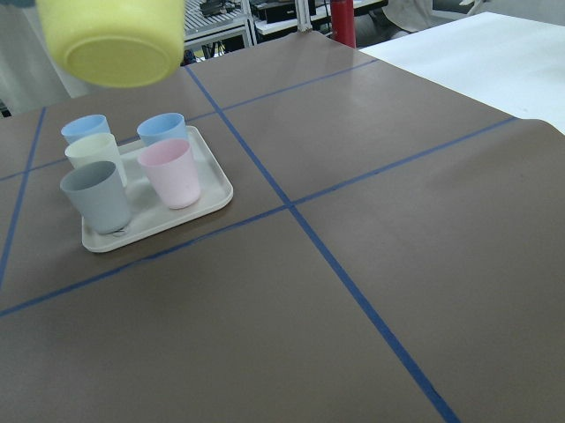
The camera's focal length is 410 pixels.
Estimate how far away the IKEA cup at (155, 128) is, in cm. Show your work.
Real size: about 8.0 cm
Opposite edges: (137, 132), (185, 124)
Size in the image = sqrt((185 - 137)^2 + (132 - 124)^2) = 49 px
Distance = focal length * real size / size in the image = 410 * 8.0 / 49 = 66.9 cm
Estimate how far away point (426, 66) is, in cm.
114.6
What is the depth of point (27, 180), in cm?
77.1
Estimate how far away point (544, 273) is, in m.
0.407
